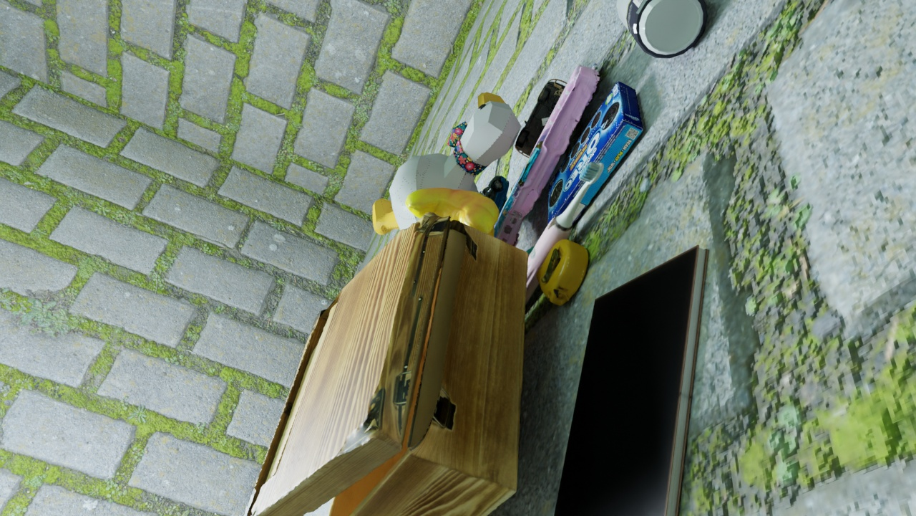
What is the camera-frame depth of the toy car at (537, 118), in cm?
90.9
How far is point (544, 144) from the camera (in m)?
0.801
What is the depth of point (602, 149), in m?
0.686
